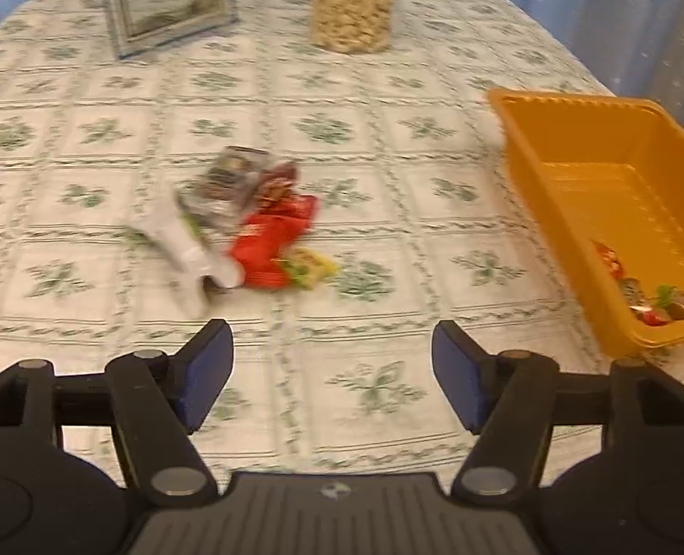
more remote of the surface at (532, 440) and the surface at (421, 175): the surface at (421, 175)
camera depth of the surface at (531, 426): 7.7 cm
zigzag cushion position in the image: zigzag cushion not visible
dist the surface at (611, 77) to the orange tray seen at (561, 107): 70.0 cm
